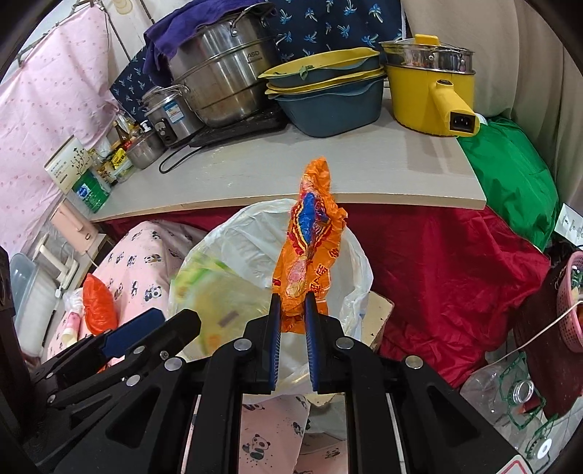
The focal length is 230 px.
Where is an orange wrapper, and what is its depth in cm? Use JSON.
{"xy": [310, 251], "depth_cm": 12.5}
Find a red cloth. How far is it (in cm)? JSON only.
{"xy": [454, 272], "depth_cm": 43.4}
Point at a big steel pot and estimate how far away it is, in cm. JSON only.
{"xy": [221, 65], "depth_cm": 34.7}
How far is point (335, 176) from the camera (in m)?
0.295
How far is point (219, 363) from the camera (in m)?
0.067
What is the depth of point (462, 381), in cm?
48.1
